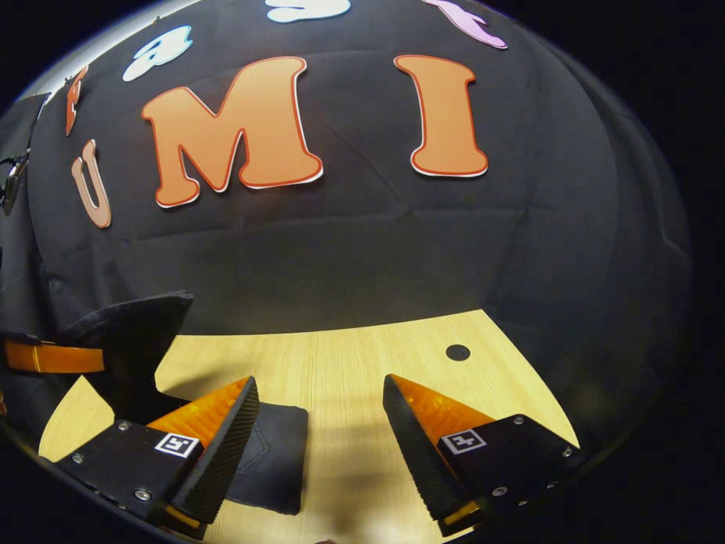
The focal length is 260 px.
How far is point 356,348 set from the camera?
1.754 feet

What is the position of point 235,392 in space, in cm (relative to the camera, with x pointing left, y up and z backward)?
(6.7, -7.7, -11.2)

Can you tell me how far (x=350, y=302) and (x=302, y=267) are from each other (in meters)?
0.144

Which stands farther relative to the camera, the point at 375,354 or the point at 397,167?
the point at 375,354

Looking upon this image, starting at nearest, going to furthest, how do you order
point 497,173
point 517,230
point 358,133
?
point 358,133 → point 497,173 → point 517,230

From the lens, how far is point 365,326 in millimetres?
608

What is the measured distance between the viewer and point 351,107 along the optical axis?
34.3cm

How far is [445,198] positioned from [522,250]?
27.8cm

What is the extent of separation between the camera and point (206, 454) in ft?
0.180

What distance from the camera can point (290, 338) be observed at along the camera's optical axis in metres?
0.570

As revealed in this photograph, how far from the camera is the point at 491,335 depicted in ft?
1.781

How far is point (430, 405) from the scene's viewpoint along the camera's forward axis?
10.8 cm

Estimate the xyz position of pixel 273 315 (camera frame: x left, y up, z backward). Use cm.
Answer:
(20.8, -11.7, -56.0)

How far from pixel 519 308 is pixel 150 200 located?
1.006 metres

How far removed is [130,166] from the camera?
329 mm

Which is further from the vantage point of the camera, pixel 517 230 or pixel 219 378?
pixel 517 230

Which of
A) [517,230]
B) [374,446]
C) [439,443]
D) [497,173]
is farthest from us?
[517,230]

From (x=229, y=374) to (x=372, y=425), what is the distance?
32.0cm

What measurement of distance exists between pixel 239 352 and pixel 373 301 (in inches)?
13.63

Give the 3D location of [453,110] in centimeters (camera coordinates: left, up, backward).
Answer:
(-18.9, 33.5, -35.4)

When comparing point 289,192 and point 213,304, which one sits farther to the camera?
point 213,304

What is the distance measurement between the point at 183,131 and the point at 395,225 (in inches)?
18.40

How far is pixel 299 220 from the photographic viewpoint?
0.446m
